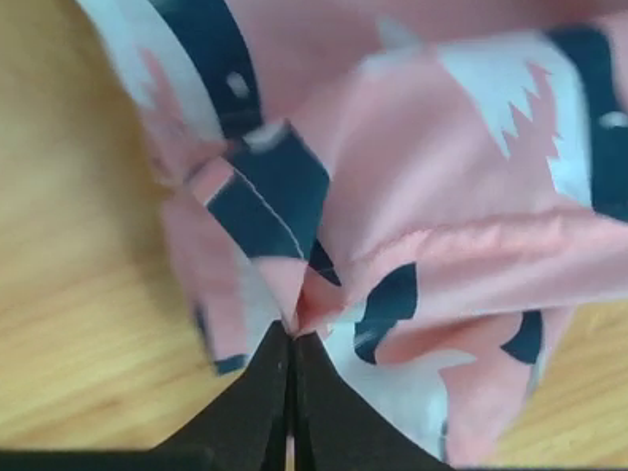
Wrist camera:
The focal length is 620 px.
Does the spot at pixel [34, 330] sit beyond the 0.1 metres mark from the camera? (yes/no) Yes.
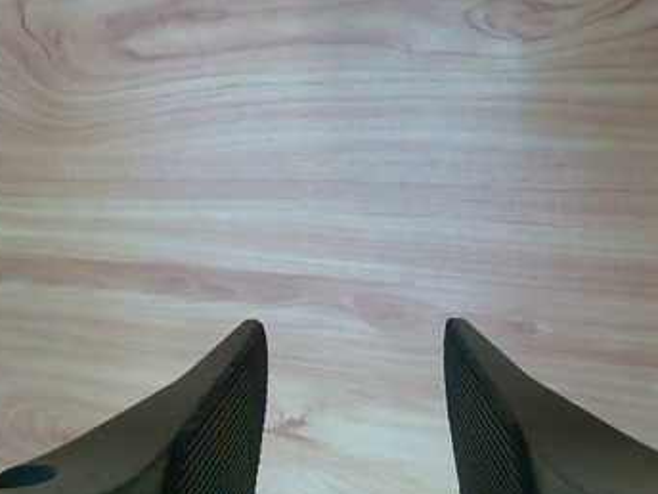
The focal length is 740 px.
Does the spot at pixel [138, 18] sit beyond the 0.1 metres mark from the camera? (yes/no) Yes.
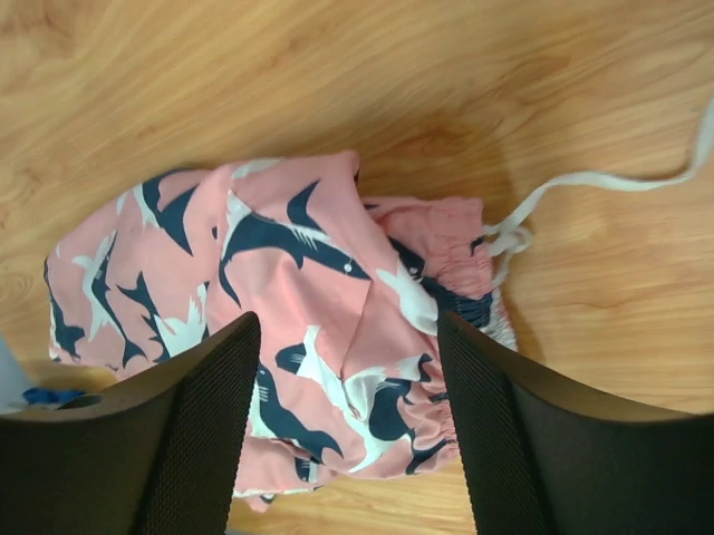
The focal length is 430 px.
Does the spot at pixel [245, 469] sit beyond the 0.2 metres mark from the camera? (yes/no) Yes.
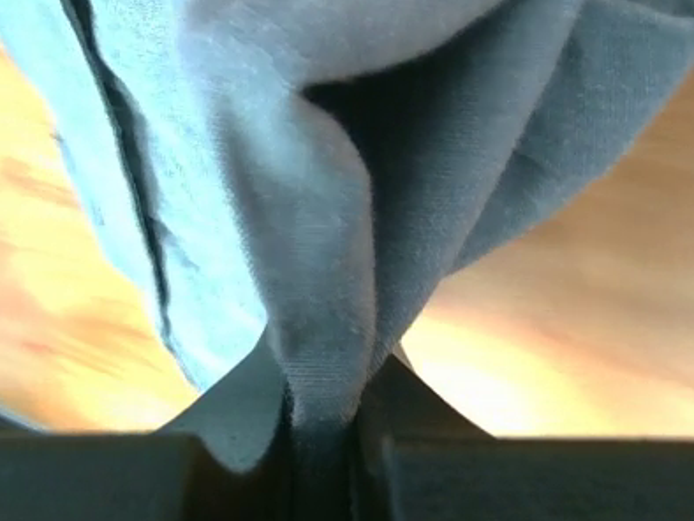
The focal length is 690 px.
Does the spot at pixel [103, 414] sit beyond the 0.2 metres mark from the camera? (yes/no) Yes.
